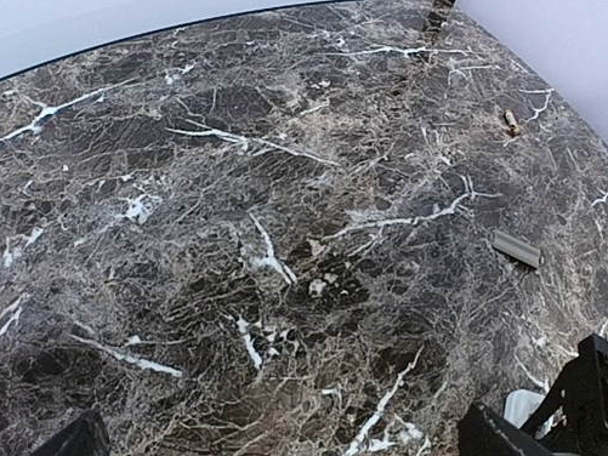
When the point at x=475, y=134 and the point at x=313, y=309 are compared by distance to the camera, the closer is the point at x=313, y=309.
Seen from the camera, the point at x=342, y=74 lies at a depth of 485 mm.
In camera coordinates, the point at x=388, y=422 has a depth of 278 mm.
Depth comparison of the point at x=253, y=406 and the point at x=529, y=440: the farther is the point at x=253, y=406.
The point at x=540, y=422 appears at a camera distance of 242 mm.
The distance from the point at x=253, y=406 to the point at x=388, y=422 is 100 mm.
